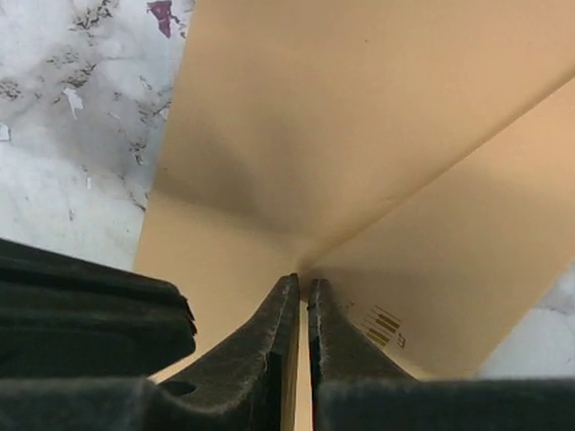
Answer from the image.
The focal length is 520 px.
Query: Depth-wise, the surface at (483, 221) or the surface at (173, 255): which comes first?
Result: surface at (483, 221)
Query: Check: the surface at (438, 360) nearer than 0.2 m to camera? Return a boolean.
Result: true
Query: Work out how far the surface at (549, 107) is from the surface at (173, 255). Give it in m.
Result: 0.121
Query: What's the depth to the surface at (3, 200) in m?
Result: 0.204
